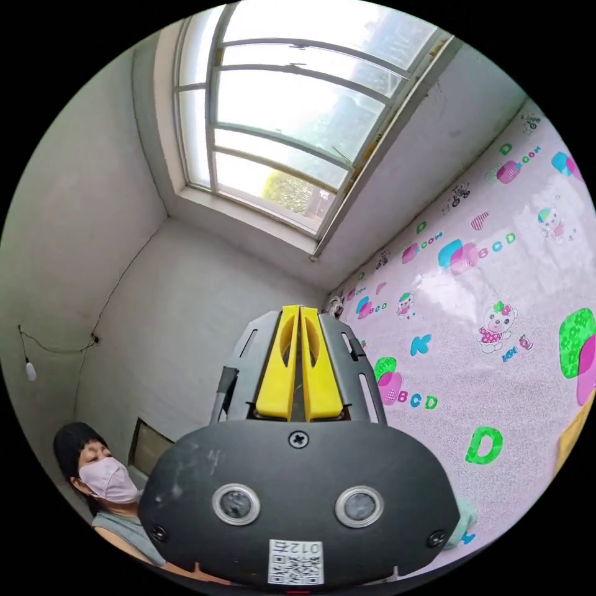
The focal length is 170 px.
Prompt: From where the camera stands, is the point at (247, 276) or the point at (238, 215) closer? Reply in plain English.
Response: Between the point at (247, 276) and the point at (238, 215), the one that comes first in depth is the point at (238, 215).

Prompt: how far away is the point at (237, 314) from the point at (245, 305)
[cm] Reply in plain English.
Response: The segment joining the point at (245, 305) and the point at (237, 314) has a length of 15 centimetres.

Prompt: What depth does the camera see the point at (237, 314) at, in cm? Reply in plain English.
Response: The depth at the point at (237, 314) is 212 centimetres.

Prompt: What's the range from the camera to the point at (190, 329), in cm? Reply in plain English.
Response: The point at (190, 329) is at a depth of 189 centimetres.

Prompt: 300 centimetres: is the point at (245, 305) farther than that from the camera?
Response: No.

